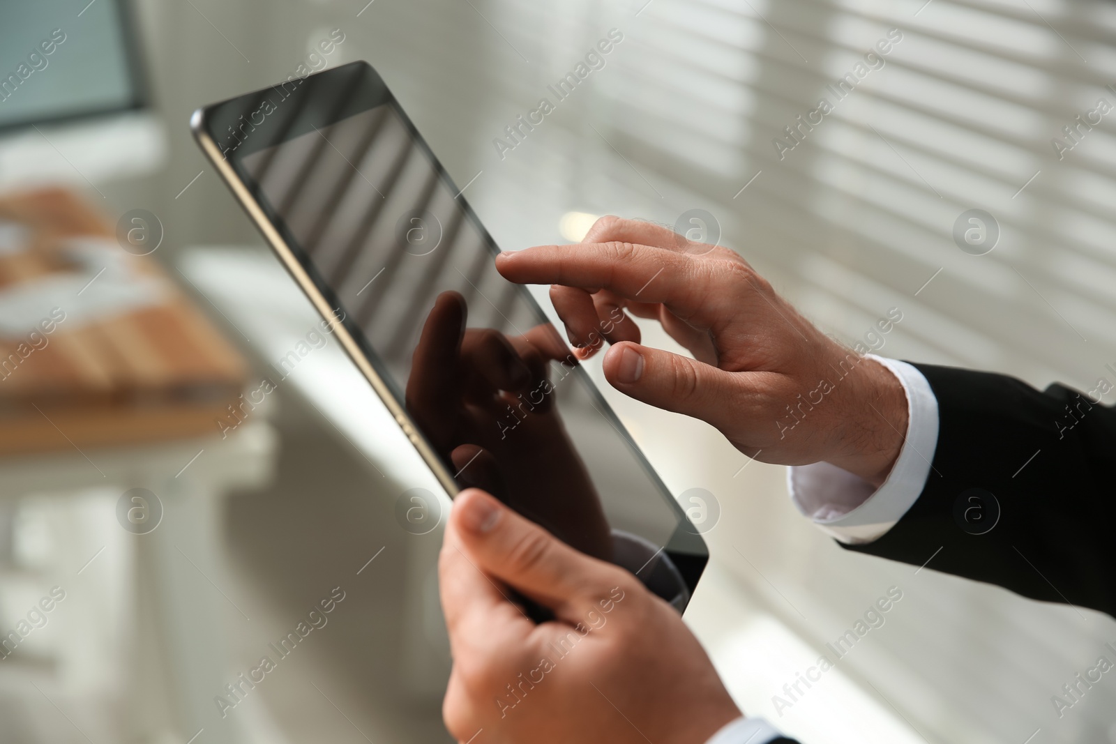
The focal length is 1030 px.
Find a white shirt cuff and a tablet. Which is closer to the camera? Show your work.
White shirt cuff: at (856, 493), depth: about 42.0 cm
Tablet: at (441, 316), depth: about 33.4 cm
Comparison: 33.4 < 42.0
Answer: tablet
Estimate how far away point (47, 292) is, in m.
0.514
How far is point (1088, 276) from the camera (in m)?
0.478
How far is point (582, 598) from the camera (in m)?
0.281
